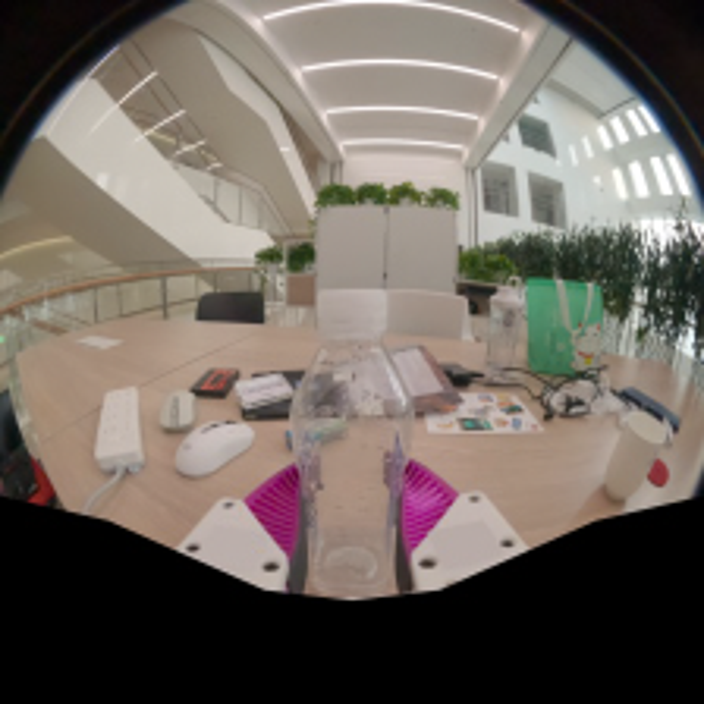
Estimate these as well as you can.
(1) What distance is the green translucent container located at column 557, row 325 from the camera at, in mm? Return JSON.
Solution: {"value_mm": 565}
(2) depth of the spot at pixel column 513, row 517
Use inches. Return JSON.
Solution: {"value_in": 8.1}
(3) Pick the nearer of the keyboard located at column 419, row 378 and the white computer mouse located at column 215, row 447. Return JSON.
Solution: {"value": "white computer mouse"}
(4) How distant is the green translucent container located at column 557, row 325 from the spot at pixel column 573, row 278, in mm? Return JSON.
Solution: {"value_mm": 3159}
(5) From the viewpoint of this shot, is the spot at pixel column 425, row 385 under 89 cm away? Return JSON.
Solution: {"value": true}
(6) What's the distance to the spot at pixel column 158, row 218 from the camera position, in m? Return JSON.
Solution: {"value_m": 2.310}
